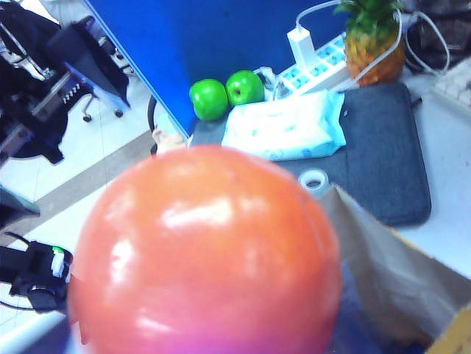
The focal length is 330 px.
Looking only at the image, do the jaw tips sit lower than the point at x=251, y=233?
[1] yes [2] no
1
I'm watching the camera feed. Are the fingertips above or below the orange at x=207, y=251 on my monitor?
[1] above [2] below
2
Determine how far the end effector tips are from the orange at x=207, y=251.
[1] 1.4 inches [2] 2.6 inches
1
